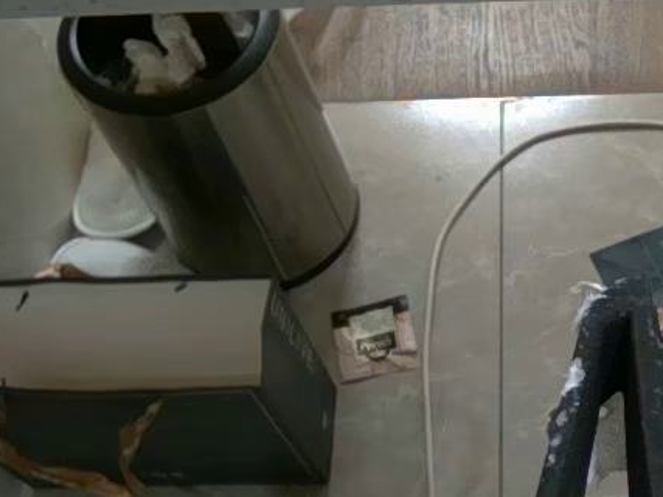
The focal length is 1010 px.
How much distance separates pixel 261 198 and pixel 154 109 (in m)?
0.157

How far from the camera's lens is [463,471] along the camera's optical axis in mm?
1071

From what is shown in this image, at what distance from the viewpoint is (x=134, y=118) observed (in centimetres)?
103.2

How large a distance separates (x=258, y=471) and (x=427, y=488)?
17.5 centimetres

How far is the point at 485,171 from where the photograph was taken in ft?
4.170

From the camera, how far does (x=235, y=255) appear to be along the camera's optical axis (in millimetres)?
1187

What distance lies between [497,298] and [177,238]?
36.1cm

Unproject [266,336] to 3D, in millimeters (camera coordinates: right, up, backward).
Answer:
(-54, -78, -922)

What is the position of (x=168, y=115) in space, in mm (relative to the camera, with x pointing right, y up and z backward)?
(-144, 121, -1020)

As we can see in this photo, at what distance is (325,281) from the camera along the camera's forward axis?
123.3 centimetres

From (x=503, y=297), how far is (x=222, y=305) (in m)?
0.377

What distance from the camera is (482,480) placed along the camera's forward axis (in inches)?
41.72

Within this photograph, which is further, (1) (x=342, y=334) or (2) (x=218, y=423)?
(1) (x=342, y=334)

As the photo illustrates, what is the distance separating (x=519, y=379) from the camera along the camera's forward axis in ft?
3.646

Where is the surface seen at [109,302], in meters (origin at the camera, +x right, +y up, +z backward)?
(-0.188, -0.050, -0.956)

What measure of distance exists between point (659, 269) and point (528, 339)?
17.9 cm

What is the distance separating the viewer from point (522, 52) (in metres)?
1.369

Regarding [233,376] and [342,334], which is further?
[342,334]

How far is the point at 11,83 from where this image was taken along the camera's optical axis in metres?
1.171

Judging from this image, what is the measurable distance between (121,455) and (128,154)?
30.0 centimetres
